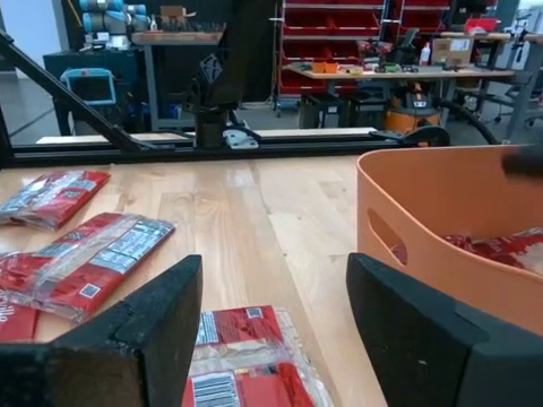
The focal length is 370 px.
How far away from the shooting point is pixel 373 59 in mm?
3167

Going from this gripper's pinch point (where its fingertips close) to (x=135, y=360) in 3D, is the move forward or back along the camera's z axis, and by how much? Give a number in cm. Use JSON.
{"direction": "back", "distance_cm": 5.6}

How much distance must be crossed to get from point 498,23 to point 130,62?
3.212 metres

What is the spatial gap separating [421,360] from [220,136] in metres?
0.596

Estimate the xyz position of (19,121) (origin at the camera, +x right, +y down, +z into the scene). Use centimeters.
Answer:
(-240.7, -78.6, 326.9)

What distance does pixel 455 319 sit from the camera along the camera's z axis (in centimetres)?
6.8

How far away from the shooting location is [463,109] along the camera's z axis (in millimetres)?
2971

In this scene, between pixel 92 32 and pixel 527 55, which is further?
pixel 527 55

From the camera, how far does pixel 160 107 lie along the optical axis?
2.567 meters

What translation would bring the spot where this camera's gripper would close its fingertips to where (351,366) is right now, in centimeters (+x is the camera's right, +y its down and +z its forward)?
(5.6, 9.8, 15.7)

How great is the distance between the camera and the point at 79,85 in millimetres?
2163

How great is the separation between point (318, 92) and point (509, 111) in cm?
189.2

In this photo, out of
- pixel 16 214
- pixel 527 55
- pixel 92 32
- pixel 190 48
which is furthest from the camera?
pixel 527 55

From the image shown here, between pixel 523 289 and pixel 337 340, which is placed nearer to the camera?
pixel 523 289

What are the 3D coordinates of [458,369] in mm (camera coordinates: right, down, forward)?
(30, 27, 63)

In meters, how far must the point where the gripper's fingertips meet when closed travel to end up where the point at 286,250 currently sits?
0.289

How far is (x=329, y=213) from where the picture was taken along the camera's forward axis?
0.475 metres

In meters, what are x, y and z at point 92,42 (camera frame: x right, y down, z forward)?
(-1.162, -1.045, 2.261)

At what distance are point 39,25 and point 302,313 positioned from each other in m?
5.548

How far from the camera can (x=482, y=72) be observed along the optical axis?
3.077 meters

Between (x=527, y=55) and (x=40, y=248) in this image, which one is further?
(x=527, y=55)

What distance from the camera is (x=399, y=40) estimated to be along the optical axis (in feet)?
11.011

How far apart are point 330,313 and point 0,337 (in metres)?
0.258

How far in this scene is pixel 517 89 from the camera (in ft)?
11.030

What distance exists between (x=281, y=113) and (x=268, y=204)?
338.1 cm

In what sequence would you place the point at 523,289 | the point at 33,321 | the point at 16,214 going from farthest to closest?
the point at 16,214
the point at 33,321
the point at 523,289

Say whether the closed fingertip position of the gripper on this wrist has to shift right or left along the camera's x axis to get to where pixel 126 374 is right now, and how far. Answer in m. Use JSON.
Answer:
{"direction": "left", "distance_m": 0.021}
